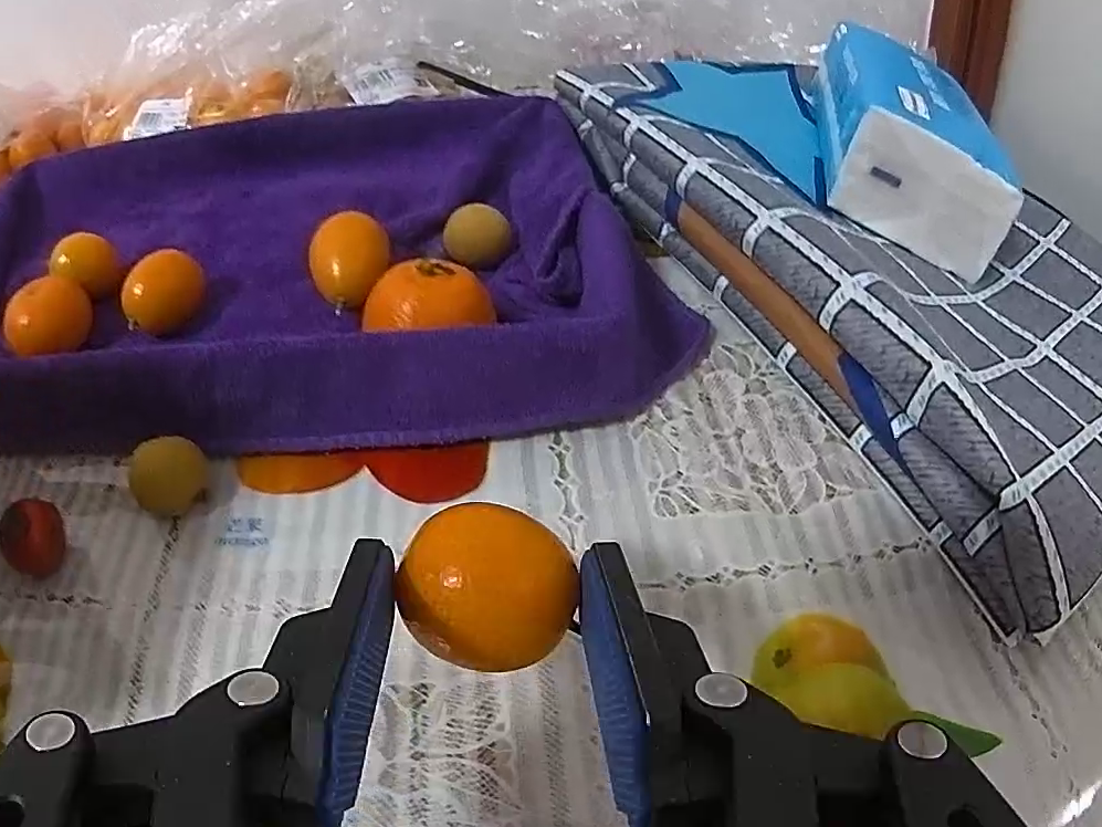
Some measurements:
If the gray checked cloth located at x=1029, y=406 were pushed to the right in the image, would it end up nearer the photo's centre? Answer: No.
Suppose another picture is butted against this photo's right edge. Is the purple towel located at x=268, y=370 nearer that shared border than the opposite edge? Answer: No.
